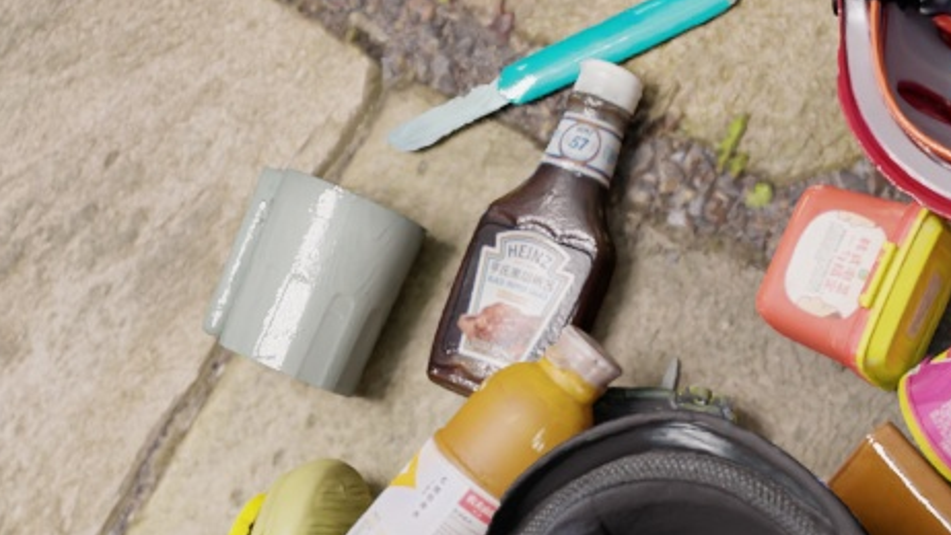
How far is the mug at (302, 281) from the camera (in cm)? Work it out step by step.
Endpoints: (349, 190), (273, 370)
Physical span ≈ 10.8 cm
Span in the image = √((349 − 273)² + (370 − 190)²) = 195 px
Focal length ≈ 1890 px
Depth = focal length × physical span / span in the image = 1890 × 10.8 / 195 = 104.7 cm
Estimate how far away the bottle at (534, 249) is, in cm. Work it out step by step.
Endpoints: (594, 59), (464, 396)
Physical span ≈ 19.6 cm
Span in the image = √((594 − 464)² + (396 − 59)²) = 361 px
Depth = focal length × physical span / span in the image = 1890 × 19.6 / 361 = 102.6 cm
